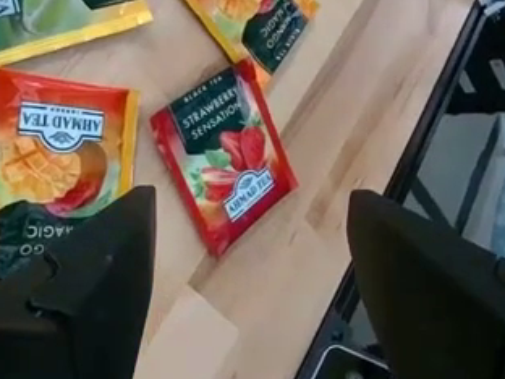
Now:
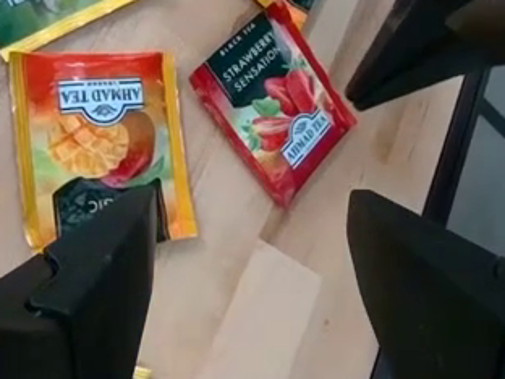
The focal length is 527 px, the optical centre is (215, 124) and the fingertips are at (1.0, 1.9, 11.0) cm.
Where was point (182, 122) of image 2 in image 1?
[135, 161]
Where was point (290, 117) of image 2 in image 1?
[238, 171]
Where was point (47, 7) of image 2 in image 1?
[25, 26]
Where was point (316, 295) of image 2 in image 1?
[230, 347]
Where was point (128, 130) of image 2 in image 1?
[81, 161]
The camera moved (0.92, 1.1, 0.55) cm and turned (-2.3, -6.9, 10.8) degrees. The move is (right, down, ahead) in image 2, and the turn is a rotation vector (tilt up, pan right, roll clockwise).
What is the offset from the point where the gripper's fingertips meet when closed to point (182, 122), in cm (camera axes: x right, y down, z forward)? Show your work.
Match in image 1: (135, 161)
Lens distortion: small
With the camera's turn undone = (135, 161) rotated by (2.3, 6.9, -10.8) degrees = (205, 148)
Shift in y = 148 − 122 = 26 px
Pixels from centre = 148 − 124 = 24 px
Depth = (focal length × move down − pixels from centre × move ahead) / shift = (527 × 1.1 − 24 × 0.55) / 26 = (579.7 − 13.2) / 26 = 566.5 / 26 = 21.8 cm
Right of the camera = (x − centre x) × depth / focal length = (182 − 215) × 21.8 / 527 = -1.4 cm
Down from the camera = (y − centre y) × depth / focal length = (122 − 124) × 21.8 / 527 = -0.1 cm
From the fingertips = (right, down, depth) − fingertips = (-1.4, -0.1, 21.8) − (1.0, 1.9, 11.0) = (-2.4, -2.0, 10.8) cm
Would closing now pinch that exact spot? no
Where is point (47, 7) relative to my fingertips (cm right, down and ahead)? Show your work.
Match in image 1: (25, 26)
Lens distortion: small
With the camera's turn undone = (25, 26) rotated by (2.3, 6.9, -10.8) degrees = (76, 39)
Shift in y = 39 − 7 = 32 px
Pixels from centre = 39 − 124 = -85 px
Depth = (focal length × move down − pixels from centre × move ahead) / shift = (527 × 1.1 − (-85) × 0.55) / 32 = (579.7 − (-46.75)) / 32 = 626.45 / 32 = 19.6 cm
Right of the camera = (x − centre x) × depth / focal length = (47 − 215) × 19.6 / 527 = -6.2 cm
Down from the camera = (y − centre y) × depth / focal length = (7 − 124) × 19.6 / 527 = -4.4 cm
From the fingertips = (right, down, depth) − fingertips = (-6.2, -4.4, 19.6) − (1.0, 1.9, 11.0) = (-7.2, -6.3, 8.6) cm
Would closing now pinch that exact spot? no
